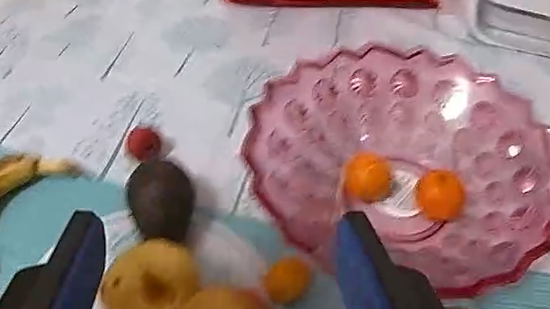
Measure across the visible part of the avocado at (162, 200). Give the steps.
True span ≈ 5.4 cm
Edge pixels: (126, 200), (194, 200)
Span in the image = 194 - 126 = 68 px
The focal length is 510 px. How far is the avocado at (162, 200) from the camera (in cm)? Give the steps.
Depth = focal length × true span / span in the image = 510 × 5.4 / 68 = 40.5 cm
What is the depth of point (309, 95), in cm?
46.4
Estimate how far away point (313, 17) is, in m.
0.651
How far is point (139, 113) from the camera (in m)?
0.524
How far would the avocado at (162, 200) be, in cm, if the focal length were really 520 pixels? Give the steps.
Depth = focal length × true span / span in the image = 520 × 5.4 / 68 = 41.3 cm
